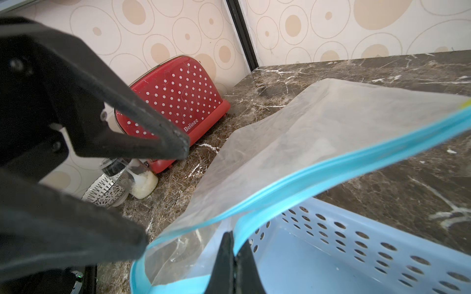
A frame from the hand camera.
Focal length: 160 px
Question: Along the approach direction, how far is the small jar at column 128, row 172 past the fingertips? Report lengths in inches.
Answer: Around 9.2 inches

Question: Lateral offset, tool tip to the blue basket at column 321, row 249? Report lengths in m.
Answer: 0.095 meters right

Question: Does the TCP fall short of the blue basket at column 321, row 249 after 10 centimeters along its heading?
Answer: No

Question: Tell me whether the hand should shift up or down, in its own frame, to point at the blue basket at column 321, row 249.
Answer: Down

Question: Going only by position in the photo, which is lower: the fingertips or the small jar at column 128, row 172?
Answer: The fingertips

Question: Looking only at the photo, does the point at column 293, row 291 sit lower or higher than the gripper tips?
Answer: Lower

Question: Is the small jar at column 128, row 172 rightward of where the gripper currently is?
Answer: No

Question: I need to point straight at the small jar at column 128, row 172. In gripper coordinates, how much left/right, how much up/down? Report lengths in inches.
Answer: 9.3 inches left; 4.7 inches down

